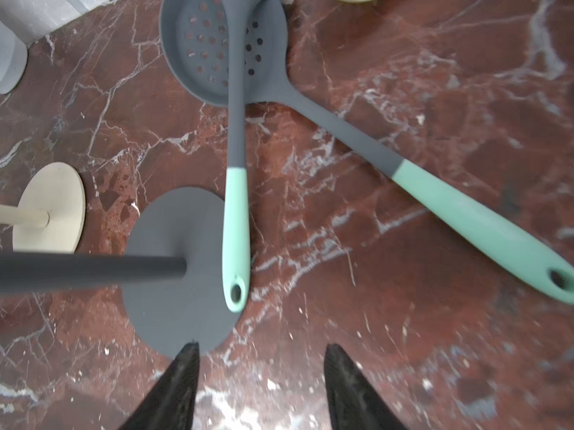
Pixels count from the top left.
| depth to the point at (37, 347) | 24.6 cm |
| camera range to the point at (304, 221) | 19.0 cm |
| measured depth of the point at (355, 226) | 18.0 cm |
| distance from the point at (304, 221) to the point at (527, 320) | 13.4 cm |
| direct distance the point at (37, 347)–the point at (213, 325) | 24.1 cm |
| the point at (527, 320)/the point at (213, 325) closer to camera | the point at (527, 320) |
